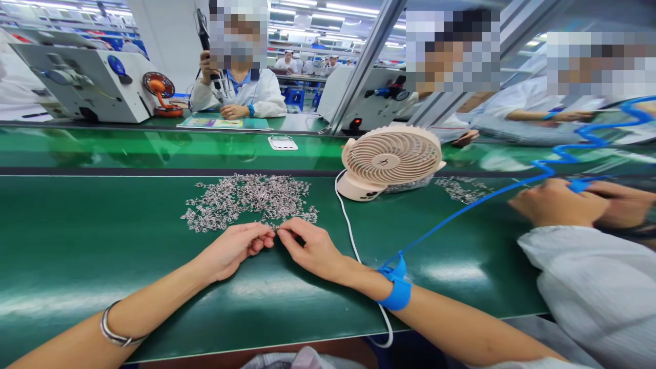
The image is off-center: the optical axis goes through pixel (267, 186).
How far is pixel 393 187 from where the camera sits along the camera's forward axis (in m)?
0.384

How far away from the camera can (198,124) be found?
701mm

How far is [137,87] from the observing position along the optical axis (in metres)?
0.609

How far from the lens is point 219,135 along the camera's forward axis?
916 mm

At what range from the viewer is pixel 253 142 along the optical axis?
121.3 cm

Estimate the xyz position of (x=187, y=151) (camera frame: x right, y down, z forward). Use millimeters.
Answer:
(-463, -268, 953)

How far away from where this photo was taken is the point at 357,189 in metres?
0.345

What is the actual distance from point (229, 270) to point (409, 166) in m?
0.338

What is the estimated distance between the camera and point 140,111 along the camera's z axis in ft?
2.088

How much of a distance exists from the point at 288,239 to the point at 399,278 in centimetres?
14.4

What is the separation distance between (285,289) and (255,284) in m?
0.040

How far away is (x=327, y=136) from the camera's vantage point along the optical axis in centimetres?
70.6

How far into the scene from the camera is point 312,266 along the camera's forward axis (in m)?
0.203

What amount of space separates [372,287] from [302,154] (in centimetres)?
105.2

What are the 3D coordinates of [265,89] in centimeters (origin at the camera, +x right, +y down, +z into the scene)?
(-1.4, -66.2, 84.1)

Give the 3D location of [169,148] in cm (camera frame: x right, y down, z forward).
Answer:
(-51.6, -26.6, 86.0)
